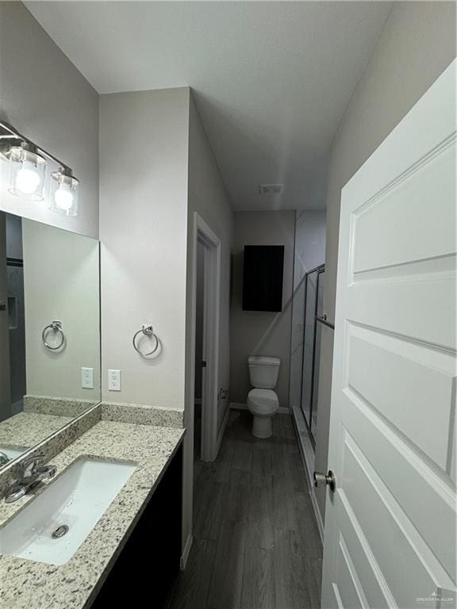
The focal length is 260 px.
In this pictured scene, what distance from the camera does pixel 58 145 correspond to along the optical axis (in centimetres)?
116

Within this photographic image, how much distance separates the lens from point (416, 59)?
2.64ft

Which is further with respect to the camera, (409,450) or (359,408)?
(359,408)

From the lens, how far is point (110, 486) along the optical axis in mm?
1127

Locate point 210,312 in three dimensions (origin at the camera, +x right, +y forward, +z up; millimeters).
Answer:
(-166, 2393, -78)

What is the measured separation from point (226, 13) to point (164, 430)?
6.04ft

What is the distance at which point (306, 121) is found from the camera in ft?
5.25

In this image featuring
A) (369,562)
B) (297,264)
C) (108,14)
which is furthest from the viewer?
(297,264)

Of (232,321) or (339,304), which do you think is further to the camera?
(232,321)

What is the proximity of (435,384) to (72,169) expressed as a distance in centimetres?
160

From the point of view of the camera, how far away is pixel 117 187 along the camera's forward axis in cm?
141

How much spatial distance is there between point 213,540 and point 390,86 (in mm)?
2541

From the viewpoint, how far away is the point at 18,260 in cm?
103

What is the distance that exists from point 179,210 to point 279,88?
815 mm

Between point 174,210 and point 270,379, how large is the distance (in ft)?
8.10

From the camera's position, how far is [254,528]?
175 centimetres

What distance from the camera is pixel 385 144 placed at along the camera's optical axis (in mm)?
699

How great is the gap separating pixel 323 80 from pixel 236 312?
253 centimetres

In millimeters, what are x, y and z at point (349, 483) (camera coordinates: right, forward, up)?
(401, 853, -593)

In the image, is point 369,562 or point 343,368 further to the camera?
point 343,368

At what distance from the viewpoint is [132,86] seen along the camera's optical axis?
135cm

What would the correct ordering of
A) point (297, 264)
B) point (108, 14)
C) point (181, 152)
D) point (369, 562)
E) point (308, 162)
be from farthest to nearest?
point (297, 264)
point (308, 162)
point (181, 152)
point (108, 14)
point (369, 562)

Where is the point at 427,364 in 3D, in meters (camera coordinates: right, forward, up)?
(0.39, 0.50, -0.12)
